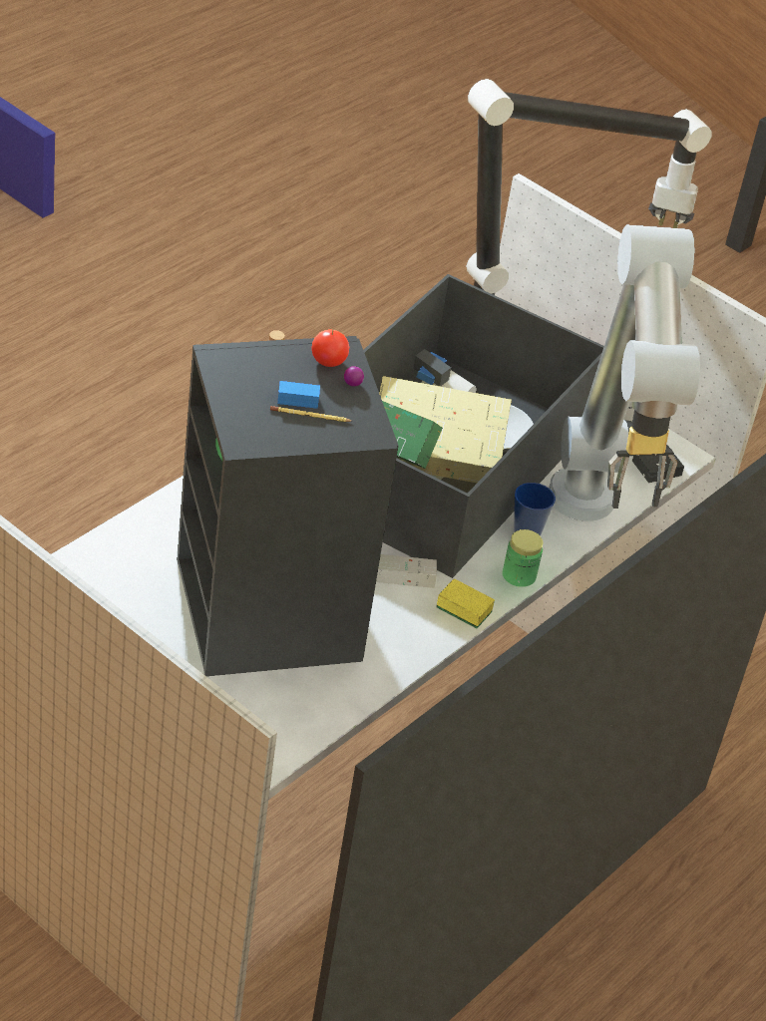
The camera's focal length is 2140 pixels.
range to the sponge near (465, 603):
4.15 m.
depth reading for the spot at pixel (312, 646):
3.99 m.
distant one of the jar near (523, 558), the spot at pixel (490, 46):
The spot at pixel (490, 46).
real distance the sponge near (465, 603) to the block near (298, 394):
0.65 m.
